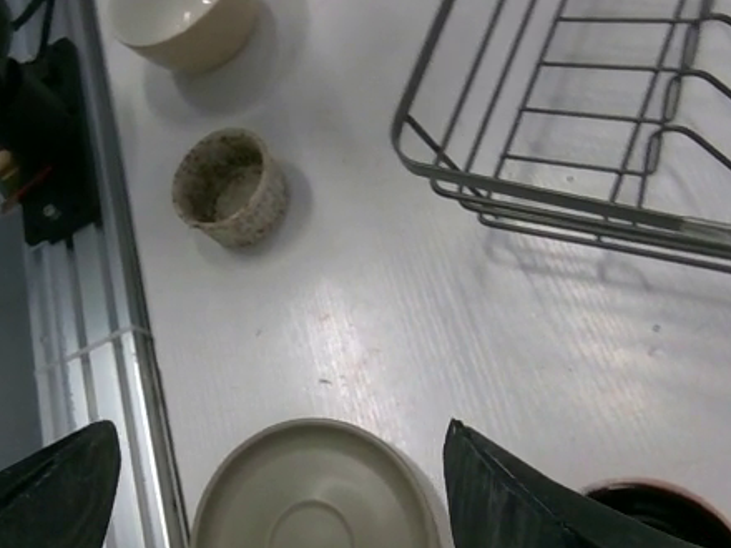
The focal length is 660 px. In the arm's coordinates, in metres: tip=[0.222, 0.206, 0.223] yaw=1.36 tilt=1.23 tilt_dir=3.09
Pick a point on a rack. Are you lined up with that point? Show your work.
Rack: pixel (627, 108)
Going straight down, the gripper lands at: (465, 516)
Gap right in the picture ≈ 0.107 m
Gap up in the picture ≈ 0.217 m
Picture right, in the arm's axes = (cos(yaw), sin(yaw)) = (cos(1.36), sin(1.36)) = (0.209, 0.978)
Picture up, in the arm's axes = (-sin(yaw), cos(yaw)) = (-0.978, 0.209)
Move = gap right * picture right + gap up * picture up = 0.107 * (0.209, 0.978) + 0.217 * (-0.978, 0.209) = (-0.190, 0.150) m
New position = tip + move = (0.222, 0.206) + (-0.190, 0.150) = (0.032, 0.356) m
Length of the move = sqrt((-0.190)^2 + 0.150^2) = 0.242 m
Lined up (within 0.02 m)? 0.242 >= 0.02, so no
